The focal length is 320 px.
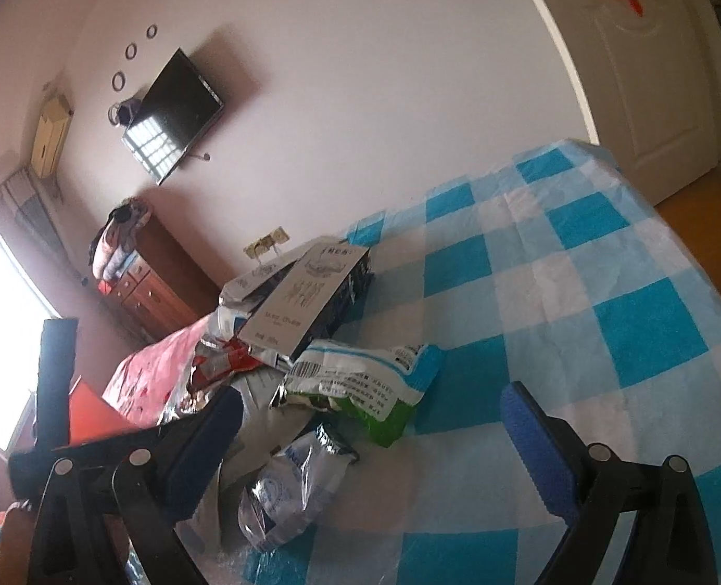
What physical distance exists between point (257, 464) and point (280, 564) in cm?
7.3

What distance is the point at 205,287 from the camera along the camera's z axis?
83.01 inches

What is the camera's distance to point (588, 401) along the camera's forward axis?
11.9 centimetres

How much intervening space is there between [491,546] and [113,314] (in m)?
3.184

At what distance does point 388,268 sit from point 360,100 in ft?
3.761

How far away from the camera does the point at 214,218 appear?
69.52 inches

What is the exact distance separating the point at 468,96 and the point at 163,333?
264.1cm

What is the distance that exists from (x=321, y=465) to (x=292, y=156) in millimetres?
1477

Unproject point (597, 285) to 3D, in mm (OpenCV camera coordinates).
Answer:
(143, -5, 156)

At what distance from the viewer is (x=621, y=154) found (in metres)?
0.681

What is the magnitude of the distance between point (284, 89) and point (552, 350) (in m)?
1.441

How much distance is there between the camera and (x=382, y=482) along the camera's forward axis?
0.153 m

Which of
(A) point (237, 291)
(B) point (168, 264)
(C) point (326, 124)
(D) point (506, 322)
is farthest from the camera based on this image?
(B) point (168, 264)

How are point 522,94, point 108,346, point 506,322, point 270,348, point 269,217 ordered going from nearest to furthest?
point 506,322 → point 270,348 → point 522,94 → point 269,217 → point 108,346

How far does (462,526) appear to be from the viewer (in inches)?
4.44

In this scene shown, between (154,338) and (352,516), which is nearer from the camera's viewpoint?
(352,516)

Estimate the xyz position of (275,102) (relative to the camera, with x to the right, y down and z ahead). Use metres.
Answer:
(-0.387, -0.847, 1.220)

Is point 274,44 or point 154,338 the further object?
point 154,338

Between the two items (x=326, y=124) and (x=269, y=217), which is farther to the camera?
(x=269, y=217)

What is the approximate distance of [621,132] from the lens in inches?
25.18

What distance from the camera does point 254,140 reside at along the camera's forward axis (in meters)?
1.373

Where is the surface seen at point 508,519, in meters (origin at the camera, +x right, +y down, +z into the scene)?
(0.064, 0.100, 0.103)

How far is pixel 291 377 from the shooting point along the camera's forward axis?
0.201 meters
